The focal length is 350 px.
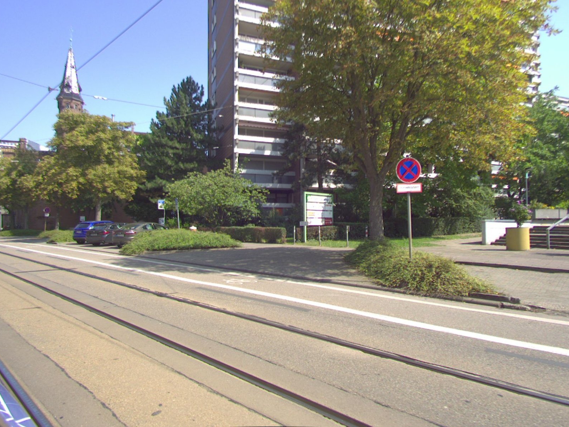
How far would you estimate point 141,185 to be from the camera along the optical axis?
31349mm

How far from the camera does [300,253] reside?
56.6ft

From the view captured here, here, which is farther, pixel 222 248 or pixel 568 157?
pixel 568 157

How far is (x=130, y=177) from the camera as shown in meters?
29.5

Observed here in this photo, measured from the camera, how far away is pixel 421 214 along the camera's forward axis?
22649 mm

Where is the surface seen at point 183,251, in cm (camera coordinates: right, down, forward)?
(-504, 185, 1761)

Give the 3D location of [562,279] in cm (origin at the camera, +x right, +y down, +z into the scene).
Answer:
(714, 166, 932)

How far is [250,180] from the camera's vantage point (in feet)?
98.2

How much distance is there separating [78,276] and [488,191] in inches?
1021

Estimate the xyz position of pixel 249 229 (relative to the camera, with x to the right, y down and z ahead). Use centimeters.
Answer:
(-269, 118, 2679)

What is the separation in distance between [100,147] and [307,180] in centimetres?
1646

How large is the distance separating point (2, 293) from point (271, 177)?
23.5m

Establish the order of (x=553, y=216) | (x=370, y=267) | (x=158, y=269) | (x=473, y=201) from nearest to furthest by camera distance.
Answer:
1. (x=370, y=267)
2. (x=158, y=269)
3. (x=553, y=216)
4. (x=473, y=201)

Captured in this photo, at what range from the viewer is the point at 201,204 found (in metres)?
25.8

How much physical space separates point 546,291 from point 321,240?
13949mm

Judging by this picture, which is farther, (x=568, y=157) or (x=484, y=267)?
(x=568, y=157)

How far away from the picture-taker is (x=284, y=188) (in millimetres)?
31069

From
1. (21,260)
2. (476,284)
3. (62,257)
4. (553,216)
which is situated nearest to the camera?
(476,284)

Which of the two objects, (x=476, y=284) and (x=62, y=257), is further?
(x=62, y=257)

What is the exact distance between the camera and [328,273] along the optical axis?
1096cm

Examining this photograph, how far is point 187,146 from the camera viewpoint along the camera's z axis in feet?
101

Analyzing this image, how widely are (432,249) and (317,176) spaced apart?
1413cm

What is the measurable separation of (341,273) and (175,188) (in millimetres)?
23862
